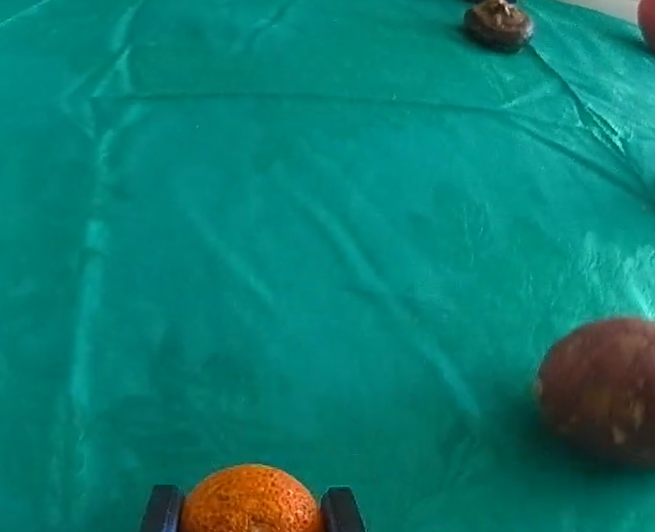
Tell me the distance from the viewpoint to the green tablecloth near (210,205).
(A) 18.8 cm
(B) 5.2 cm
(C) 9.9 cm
(A)
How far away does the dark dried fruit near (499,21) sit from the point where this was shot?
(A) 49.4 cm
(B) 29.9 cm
(B)
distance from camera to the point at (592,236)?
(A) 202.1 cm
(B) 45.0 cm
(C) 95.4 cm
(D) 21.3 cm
(D)
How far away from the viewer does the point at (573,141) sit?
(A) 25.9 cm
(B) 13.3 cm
(A)
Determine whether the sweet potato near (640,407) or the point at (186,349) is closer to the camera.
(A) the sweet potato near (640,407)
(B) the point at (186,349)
(A)
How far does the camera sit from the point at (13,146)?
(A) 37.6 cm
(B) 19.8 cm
(B)
